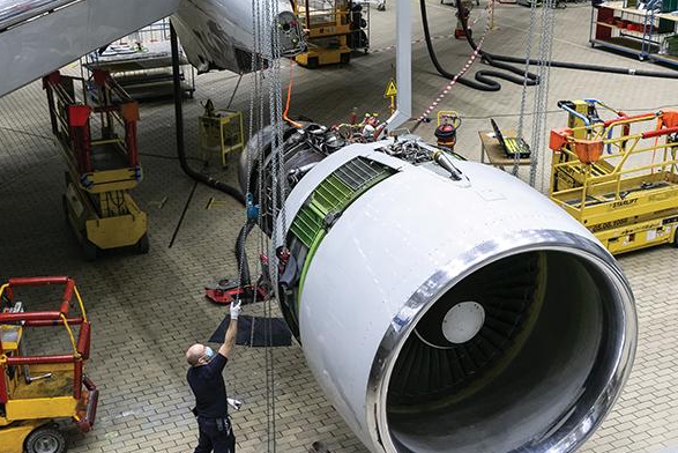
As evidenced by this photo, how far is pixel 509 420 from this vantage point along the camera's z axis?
23.6 feet

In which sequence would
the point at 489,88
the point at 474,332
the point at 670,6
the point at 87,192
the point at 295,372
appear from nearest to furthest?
the point at 474,332 → the point at 295,372 → the point at 87,192 → the point at 489,88 → the point at 670,6

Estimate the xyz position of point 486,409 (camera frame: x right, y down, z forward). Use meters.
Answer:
(1.26, 1.57, 7.42)

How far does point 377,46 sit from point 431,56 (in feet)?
10.2

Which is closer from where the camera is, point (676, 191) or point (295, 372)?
point (295, 372)

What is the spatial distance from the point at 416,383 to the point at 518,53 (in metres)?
17.9

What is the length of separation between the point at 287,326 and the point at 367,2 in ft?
60.2

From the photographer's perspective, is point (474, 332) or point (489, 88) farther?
point (489, 88)

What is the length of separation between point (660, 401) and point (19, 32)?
296 inches

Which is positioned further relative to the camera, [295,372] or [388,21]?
[388,21]

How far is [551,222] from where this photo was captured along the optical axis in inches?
254

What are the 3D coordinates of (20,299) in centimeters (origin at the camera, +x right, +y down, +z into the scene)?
(-412, 96, 1186)

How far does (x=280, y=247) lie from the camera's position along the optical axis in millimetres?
8262

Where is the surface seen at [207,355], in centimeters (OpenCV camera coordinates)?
(-113, 112, 773)

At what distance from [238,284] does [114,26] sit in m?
3.29

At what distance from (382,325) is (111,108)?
7980 mm

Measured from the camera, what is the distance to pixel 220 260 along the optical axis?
13.0m

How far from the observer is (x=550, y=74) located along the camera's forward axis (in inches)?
867

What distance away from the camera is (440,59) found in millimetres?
23710

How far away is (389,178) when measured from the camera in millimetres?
7386

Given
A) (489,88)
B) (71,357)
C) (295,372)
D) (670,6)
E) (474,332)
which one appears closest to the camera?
(474,332)

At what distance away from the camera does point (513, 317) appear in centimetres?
780

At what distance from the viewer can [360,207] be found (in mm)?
7229
